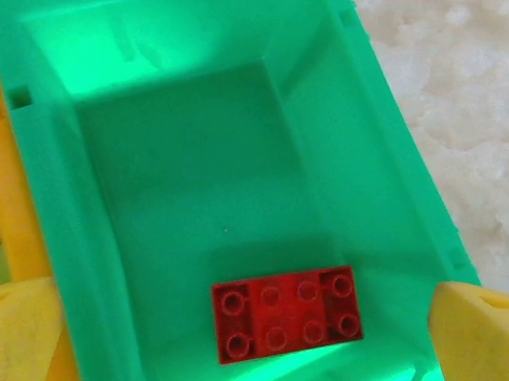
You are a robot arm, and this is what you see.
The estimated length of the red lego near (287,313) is 2.4 inches.
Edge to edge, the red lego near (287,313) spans 1.2 inches.
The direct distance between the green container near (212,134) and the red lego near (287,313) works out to 3.6 inches.
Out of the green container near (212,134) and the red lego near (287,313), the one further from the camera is the green container.
